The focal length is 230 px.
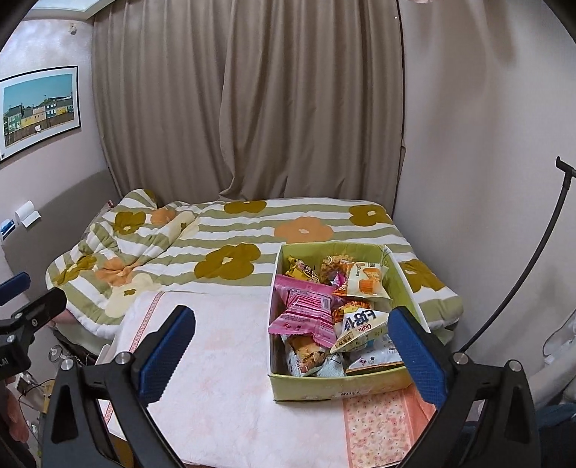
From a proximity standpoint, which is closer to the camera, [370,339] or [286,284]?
[370,339]

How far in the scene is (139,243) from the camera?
992mm

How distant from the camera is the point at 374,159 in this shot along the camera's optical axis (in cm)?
141.5

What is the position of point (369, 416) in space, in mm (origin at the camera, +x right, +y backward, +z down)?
(138, -283, 308)

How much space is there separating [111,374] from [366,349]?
334 millimetres

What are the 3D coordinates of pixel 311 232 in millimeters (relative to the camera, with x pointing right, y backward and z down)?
(116, -1133, -8)

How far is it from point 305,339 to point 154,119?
1.659m

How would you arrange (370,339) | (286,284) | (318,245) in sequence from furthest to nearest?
1. (318,245)
2. (286,284)
3. (370,339)

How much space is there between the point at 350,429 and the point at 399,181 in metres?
1.528

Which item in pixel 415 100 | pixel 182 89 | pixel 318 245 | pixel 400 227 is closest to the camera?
pixel 318 245

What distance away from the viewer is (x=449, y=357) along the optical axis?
2.44 inches

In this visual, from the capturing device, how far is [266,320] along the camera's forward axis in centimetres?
48.9

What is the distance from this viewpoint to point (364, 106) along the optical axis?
1.229 metres

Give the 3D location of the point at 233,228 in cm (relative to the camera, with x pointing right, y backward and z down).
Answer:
(-28.4, -118.5, -2.8)

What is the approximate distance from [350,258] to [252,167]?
3.797 ft

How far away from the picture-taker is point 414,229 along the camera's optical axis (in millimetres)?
1279

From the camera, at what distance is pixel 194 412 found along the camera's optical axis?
0.989 ft

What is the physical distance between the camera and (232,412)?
0.309m

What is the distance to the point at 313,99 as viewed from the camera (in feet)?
4.089

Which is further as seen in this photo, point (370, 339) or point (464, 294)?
point (464, 294)

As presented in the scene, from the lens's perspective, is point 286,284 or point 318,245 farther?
point 318,245

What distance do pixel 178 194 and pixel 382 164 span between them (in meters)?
1.476

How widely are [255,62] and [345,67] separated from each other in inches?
21.02
